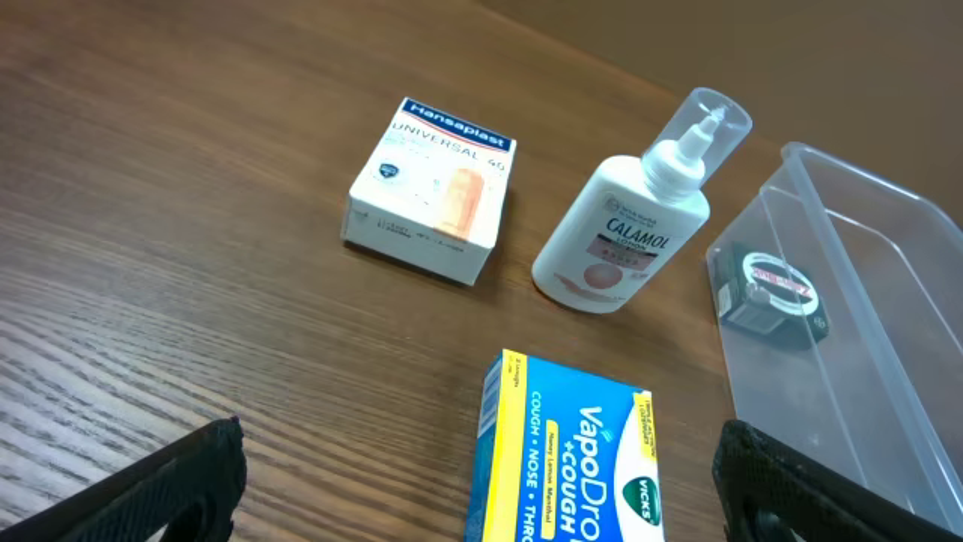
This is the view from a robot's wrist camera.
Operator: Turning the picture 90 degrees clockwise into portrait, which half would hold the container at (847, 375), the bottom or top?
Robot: bottom
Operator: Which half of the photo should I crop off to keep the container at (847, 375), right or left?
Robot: left
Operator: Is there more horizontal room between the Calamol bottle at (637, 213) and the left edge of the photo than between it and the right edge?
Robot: yes
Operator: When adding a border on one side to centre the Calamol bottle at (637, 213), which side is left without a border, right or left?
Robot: left
